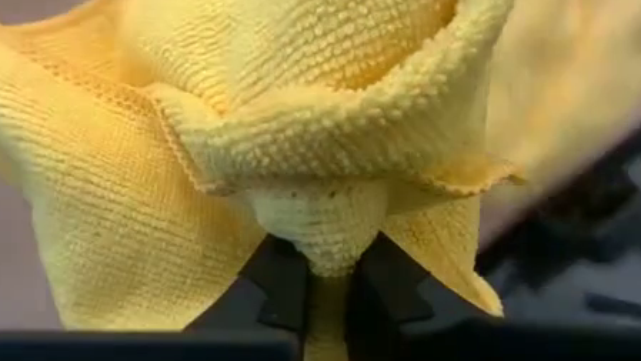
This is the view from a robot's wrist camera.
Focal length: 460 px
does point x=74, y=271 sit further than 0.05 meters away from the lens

Yes.

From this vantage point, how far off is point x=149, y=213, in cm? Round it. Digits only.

10

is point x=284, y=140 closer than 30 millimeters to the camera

No.

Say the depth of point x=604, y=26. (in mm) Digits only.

260

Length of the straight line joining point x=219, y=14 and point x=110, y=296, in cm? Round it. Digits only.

7

